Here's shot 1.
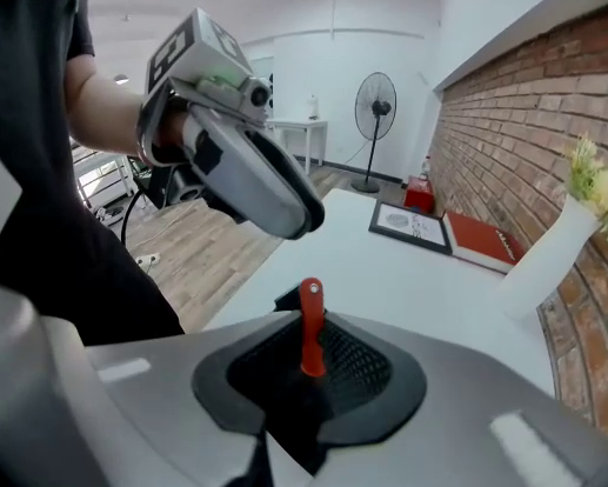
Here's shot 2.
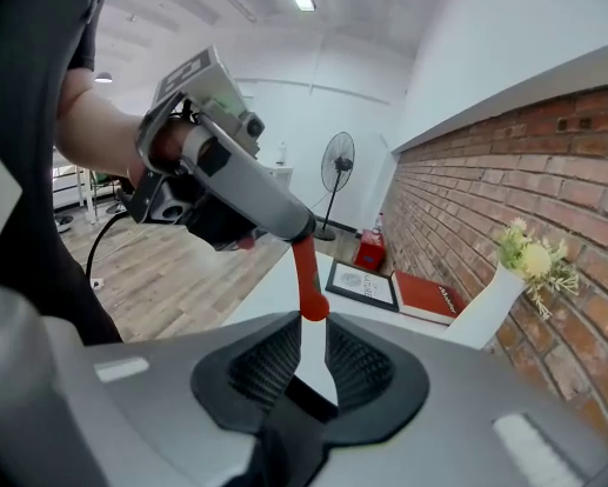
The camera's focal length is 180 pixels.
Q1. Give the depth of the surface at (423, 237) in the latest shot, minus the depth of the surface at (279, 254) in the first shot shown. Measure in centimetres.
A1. 53

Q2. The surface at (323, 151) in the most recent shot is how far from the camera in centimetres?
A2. 244

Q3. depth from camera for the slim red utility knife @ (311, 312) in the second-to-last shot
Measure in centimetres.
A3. 11

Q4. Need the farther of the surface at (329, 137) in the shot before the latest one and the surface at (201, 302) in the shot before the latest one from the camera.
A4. surface at (329, 137) in the shot before the latest one

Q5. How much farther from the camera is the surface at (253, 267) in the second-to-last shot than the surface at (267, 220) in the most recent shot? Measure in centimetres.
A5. 106

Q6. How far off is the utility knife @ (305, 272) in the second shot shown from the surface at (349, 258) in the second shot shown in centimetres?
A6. 216

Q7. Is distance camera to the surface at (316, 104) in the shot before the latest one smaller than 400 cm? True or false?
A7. true

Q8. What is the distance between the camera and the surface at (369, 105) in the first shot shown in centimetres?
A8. 164

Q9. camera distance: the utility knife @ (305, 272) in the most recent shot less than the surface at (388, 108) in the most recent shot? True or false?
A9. true

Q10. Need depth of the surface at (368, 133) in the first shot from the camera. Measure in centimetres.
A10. 191

